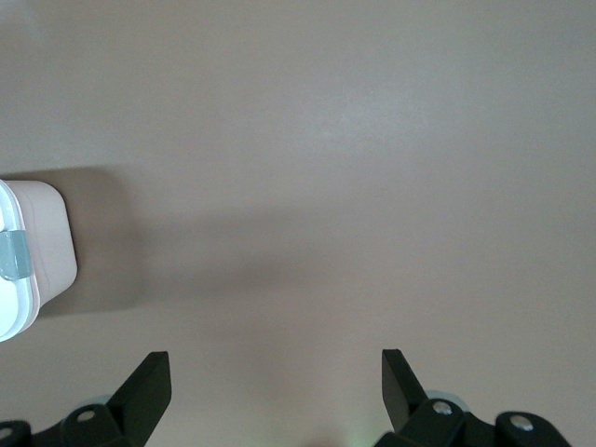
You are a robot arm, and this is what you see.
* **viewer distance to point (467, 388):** 66 cm
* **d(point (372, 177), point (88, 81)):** 49 cm
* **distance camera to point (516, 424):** 9 cm
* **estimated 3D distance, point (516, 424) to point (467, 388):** 67 cm
